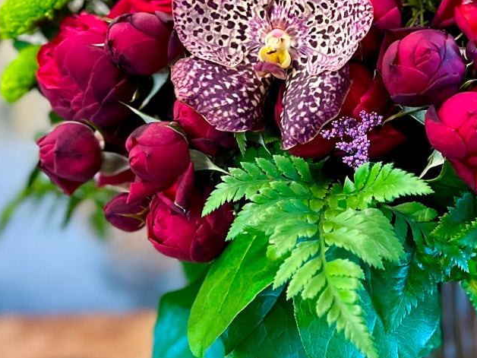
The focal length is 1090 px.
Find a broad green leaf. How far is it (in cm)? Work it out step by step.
Position in the image: (229, 289)
Endpoints: (191, 348), (263, 236)
Apparent size = sqrt((263 - 191)^2 + (348 - 236)^2) = 133 px
Actual size: about 7.0 cm
Distance from the camera = focal length * actual size / apparent size = 1090 * 7.0 / 133 = 57.4 cm
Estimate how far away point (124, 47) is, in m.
0.570
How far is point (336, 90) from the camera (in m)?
0.547
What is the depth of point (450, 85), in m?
0.538
